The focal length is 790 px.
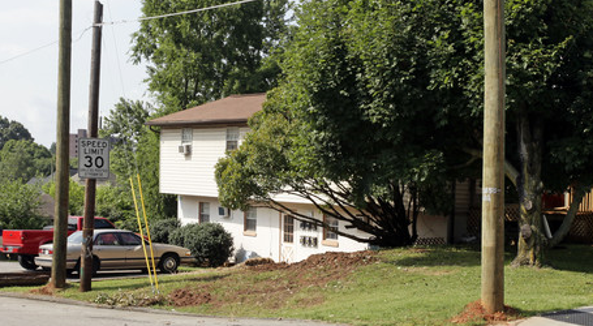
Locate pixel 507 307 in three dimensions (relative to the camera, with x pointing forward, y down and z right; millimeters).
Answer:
(12774, 2298, 3369)

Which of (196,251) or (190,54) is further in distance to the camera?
(190,54)

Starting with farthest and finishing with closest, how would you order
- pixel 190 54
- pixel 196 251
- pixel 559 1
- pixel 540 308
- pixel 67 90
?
pixel 190 54, pixel 196 251, pixel 67 90, pixel 559 1, pixel 540 308

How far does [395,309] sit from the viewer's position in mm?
13945

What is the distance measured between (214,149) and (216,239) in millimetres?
3863

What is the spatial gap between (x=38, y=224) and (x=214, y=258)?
1624cm

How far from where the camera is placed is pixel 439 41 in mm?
17007

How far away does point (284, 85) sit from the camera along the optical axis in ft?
75.3

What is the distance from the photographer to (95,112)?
1936 centimetres

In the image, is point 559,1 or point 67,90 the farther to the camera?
point 67,90

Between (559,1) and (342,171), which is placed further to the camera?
(342,171)

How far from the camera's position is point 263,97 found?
3543cm

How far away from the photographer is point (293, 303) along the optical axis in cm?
1655

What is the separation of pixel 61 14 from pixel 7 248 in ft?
41.2

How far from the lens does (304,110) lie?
19.8 meters

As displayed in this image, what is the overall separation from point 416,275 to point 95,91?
8860 mm

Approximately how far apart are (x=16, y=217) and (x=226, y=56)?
17.6 metres

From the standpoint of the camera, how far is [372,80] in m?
17.9

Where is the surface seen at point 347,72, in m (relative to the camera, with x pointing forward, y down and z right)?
(18.94, -2.17, 1.21)

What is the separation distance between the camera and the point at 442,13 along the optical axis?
57.4 feet

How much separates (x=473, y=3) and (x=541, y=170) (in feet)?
16.5

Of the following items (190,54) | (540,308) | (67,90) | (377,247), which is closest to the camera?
(540,308)

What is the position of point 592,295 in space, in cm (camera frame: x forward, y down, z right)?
(1469, 242, 542)
